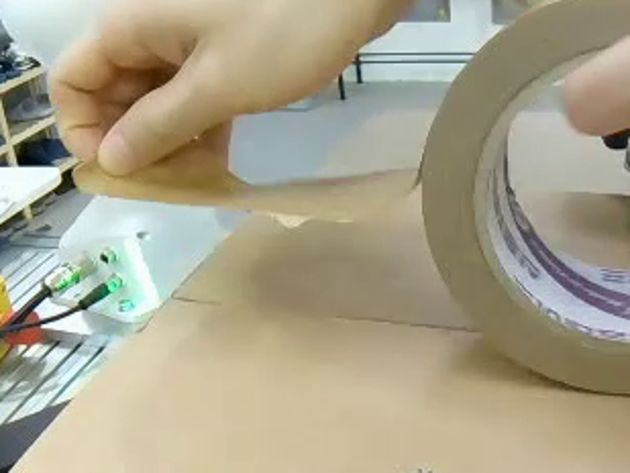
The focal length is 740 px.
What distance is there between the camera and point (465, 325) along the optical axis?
244mm

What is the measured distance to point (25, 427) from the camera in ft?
1.969

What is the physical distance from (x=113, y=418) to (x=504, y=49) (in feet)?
0.522

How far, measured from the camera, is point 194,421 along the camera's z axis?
21.7cm

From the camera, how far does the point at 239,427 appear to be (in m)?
0.212

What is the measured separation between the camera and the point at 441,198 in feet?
0.660

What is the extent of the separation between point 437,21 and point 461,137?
4.146 m

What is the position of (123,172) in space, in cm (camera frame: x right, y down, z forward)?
(-6.8, -2.4, 25.8)

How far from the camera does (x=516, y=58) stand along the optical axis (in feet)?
0.607

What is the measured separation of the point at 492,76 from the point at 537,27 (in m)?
0.018

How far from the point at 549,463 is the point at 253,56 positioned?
14.7 centimetres

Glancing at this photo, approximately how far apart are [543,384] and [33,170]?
100.7cm

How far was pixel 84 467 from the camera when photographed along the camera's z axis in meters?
0.204

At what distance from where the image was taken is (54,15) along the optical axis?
1.859 ft

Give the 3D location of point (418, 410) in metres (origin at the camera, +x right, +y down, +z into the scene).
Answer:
(0.030, 0.050, 0.208)

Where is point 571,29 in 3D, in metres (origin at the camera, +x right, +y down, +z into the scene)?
(0.065, -0.055, 0.178)

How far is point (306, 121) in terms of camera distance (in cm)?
385.6
